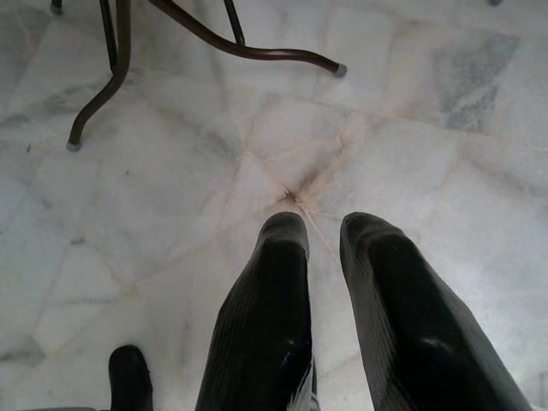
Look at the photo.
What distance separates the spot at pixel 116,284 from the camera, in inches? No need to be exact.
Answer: 28 in
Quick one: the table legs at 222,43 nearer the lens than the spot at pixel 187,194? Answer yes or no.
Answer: Yes
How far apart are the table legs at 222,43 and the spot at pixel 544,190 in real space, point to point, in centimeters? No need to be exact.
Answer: 67 cm
